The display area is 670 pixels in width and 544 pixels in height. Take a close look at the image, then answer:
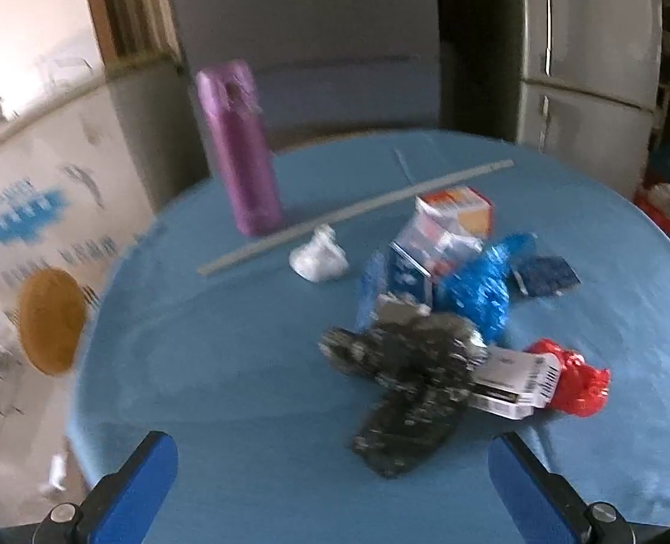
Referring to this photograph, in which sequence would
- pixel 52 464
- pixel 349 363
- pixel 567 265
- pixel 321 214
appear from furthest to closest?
pixel 52 464 → pixel 321 214 → pixel 567 265 → pixel 349 363

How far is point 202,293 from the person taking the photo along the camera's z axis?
39.9 cm

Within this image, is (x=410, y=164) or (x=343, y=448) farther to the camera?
(x=410, y=164)

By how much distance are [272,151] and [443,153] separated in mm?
399

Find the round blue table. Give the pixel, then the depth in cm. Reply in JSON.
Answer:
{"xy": [224, 373], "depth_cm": 30.7}

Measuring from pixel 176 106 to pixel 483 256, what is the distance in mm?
1286

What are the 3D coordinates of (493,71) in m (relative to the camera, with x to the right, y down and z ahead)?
(0.471, -0.629, 0.924)

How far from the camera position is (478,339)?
231mm

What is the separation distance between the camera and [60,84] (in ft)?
3.529

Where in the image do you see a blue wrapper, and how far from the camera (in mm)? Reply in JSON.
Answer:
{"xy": [481, 287], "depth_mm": 291}

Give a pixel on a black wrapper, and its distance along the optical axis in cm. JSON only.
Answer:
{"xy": [409, 385], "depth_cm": 23.3}

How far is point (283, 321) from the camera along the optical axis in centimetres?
35.3

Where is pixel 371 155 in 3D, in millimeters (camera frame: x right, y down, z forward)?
(71, -232, 697)

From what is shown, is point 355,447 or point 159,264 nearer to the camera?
point 355,447

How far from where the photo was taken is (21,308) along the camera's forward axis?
74.9 centimetres

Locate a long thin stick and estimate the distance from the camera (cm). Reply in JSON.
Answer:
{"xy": [361, 209], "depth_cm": 52.0}

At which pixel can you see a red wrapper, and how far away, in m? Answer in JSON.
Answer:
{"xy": [574, 376], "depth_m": 0.214}

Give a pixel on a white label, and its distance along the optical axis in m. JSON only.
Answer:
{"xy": [511, 382], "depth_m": 0.220}

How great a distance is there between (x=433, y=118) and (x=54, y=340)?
121.5cm

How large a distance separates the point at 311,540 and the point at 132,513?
17.3cm

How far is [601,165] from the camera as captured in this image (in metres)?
0.864

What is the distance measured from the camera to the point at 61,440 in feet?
2.814

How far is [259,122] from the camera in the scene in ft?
1.357
